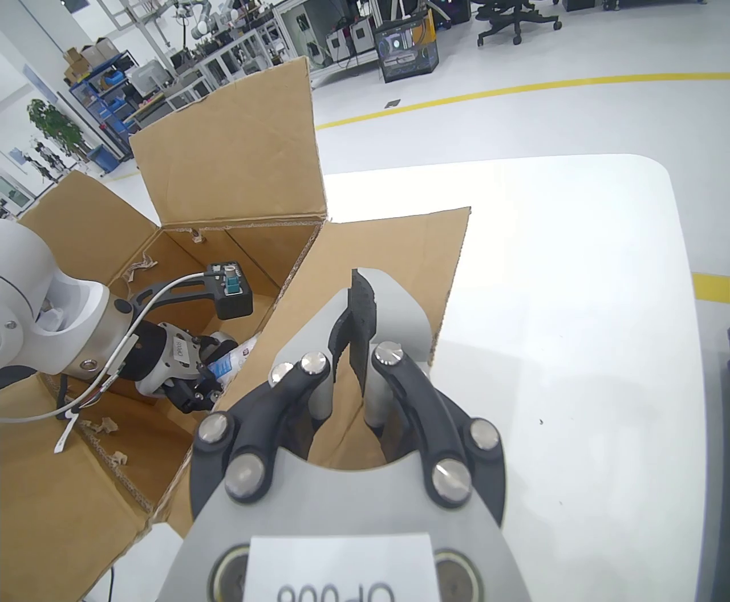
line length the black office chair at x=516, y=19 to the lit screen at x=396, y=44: 0.98 metres
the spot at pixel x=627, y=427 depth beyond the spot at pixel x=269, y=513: 0.15 metres
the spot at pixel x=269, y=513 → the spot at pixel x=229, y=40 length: 5.74 metres
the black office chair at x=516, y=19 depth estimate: 1.99 metres
